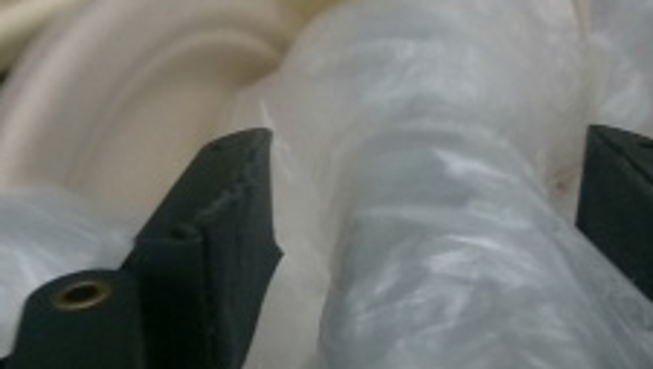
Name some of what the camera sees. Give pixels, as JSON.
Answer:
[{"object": "bag", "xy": [465, 260]}]

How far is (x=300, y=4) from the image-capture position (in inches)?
7.32

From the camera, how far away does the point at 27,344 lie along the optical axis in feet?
0.202

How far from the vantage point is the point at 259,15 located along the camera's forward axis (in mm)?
168

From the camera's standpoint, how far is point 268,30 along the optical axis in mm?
173

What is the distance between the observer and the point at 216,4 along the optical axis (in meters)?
0.152
